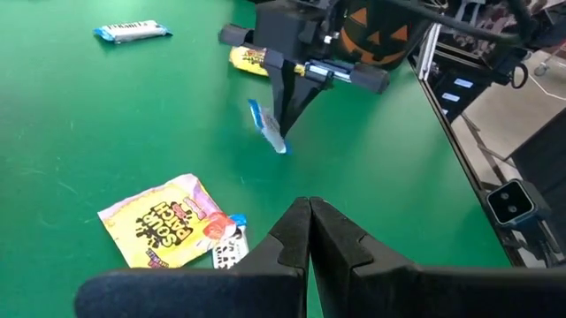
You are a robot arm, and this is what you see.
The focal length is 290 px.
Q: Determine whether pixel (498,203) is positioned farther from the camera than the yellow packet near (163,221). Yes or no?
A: yes
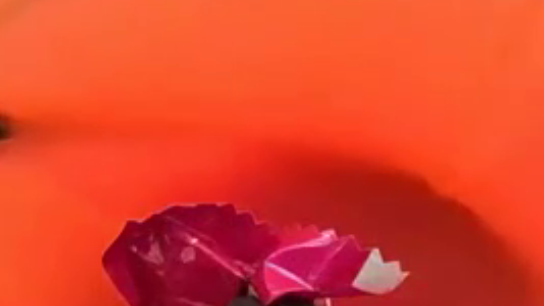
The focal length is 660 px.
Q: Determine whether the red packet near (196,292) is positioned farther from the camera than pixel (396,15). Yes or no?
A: no
